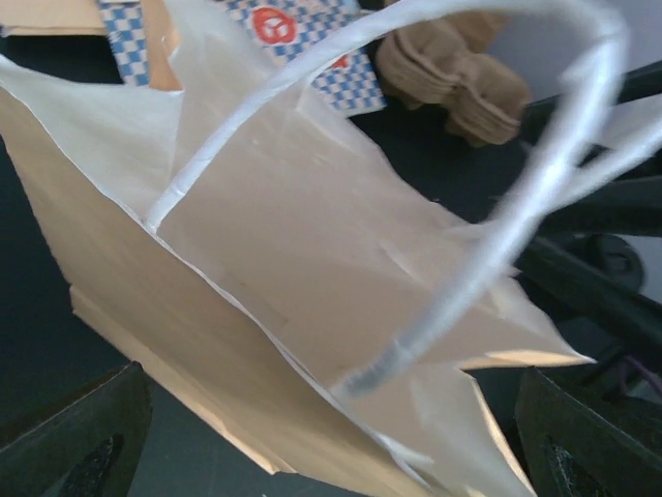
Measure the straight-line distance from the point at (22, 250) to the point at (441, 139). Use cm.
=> Around 49 cm
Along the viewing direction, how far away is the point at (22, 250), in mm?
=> Around 325 mm
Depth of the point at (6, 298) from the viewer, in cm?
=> Around 31 cm
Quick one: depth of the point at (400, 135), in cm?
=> Around 54 cm
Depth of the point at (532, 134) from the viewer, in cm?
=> Around 19 cm
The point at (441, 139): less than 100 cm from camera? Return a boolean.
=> True
